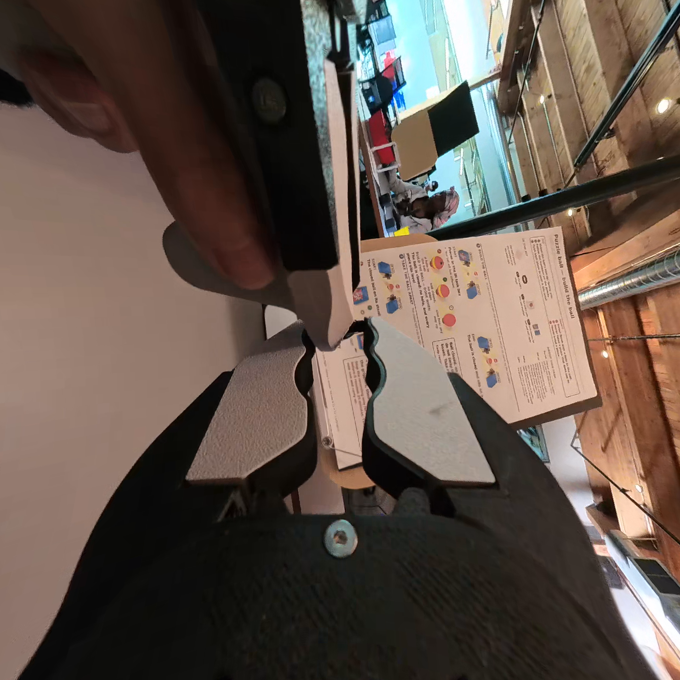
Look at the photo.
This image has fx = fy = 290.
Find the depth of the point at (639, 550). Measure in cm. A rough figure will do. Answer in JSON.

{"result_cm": 417}

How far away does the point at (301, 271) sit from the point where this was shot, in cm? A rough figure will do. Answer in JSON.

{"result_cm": 8}

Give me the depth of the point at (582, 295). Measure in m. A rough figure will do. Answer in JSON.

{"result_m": 3.94}

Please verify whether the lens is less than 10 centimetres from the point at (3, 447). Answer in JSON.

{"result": false}

